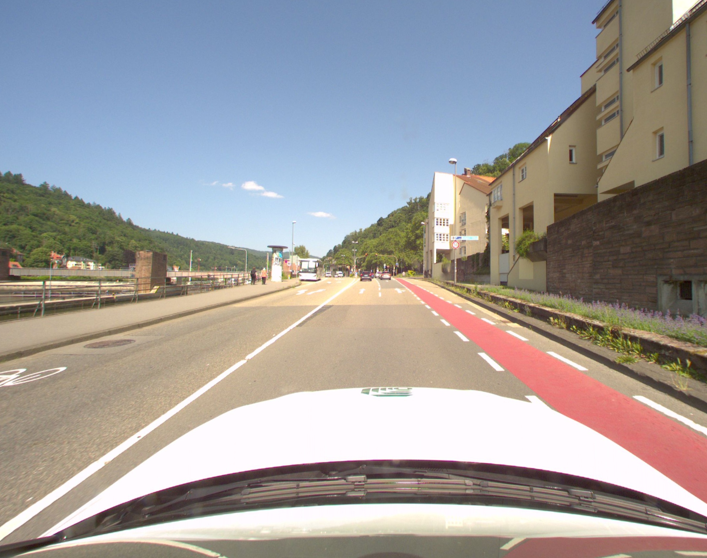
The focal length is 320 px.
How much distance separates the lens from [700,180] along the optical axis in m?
6.88

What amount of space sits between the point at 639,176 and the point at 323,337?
14.0 meters

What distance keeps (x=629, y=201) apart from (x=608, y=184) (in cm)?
518

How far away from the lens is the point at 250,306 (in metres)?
14.7

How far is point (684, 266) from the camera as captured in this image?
24.2 feet

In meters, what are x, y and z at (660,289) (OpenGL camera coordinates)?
(8.68, -0.30, -8.14)

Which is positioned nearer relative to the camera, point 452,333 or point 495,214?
point 452,333

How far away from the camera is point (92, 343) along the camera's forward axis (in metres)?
7.62

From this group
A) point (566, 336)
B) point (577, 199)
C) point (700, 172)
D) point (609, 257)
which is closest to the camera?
point (566, 336)

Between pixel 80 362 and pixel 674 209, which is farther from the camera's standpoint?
pixel 674 209

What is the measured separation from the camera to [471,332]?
7413 mm

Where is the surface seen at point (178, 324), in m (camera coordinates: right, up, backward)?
(-5.30, -1.35, -10.28)

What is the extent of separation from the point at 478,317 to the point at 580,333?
12.5 feet

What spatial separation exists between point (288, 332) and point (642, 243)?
10.6m

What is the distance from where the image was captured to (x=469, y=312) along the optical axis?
10738 millimetres

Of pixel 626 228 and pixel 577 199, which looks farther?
pixel 577 199

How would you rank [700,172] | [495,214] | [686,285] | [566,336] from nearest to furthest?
1. [566,336]
2. [700,172]
3. [686,285]
4. [495,214]

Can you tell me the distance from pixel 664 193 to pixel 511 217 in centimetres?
1621

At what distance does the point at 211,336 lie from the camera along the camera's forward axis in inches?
317

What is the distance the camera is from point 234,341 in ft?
24.3

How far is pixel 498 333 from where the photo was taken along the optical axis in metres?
7.10

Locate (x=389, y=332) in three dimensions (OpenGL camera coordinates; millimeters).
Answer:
(914, -1296, -7804)

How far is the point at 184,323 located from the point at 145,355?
420cm
